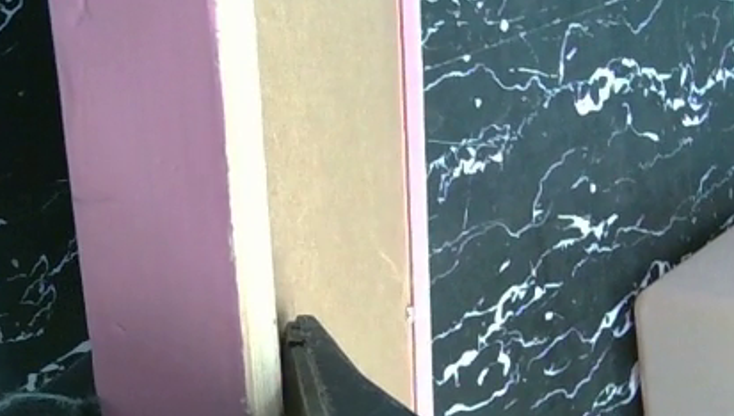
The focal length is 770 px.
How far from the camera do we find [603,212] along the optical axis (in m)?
0.55

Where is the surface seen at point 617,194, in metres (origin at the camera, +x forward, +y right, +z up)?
(0.558, 0.169, 0.008)

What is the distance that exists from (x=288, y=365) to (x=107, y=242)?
0.123ft

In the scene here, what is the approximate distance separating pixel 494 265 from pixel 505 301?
0.086 ft

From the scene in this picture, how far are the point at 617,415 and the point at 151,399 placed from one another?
0.55 meters

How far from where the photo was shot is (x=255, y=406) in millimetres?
96

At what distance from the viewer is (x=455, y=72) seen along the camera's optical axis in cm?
44.5

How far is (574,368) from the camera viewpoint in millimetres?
547

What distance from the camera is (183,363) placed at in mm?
94

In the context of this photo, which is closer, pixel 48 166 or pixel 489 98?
pixel 48 166

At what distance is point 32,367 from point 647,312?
42.7cm

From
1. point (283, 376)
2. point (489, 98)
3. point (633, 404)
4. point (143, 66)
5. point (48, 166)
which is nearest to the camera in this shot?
point (143, 66)

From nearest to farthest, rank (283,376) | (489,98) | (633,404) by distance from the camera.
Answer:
(283,376)
(489,98)
(633,404)

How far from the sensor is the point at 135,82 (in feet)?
0.30

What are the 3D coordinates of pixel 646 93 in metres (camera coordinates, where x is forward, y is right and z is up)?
(0.567, 0.189, 0.078)

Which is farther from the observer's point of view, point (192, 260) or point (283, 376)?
point (283, 376)

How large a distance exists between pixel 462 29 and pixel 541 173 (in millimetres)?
111

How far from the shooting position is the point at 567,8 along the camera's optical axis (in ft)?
1.65

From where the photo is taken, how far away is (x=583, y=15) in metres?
0.52

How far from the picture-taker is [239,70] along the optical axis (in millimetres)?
94

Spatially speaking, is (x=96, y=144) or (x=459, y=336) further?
(x=459, y=336)

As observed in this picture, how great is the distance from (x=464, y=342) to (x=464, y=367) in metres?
0.02

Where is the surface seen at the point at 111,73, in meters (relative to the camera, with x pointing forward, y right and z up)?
(0.090, -0.031, 0.016)
